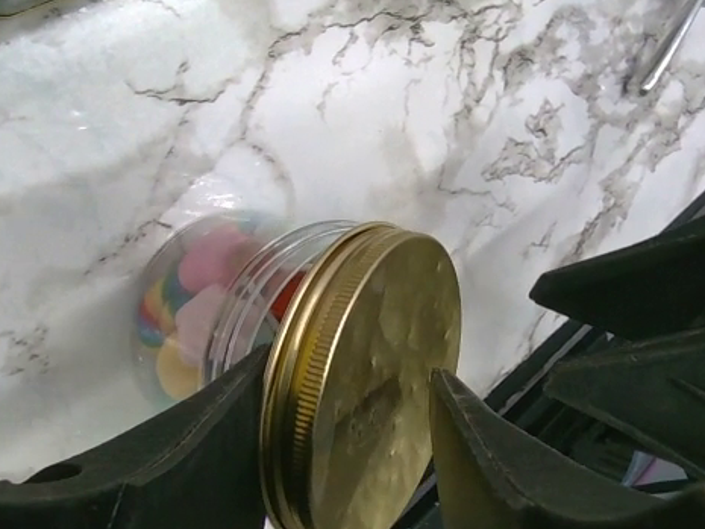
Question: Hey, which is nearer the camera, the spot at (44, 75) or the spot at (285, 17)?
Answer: the spot at (44, 75)

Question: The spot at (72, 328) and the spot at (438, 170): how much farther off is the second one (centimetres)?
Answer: 9.3 cm

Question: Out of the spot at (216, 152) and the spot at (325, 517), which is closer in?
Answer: the spot at (325, 517)

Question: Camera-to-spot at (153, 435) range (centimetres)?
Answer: 10.1 cm

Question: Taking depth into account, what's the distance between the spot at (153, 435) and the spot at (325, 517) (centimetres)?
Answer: 5.1 cm

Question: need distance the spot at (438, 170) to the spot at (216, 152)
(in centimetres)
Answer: 10.9 cm

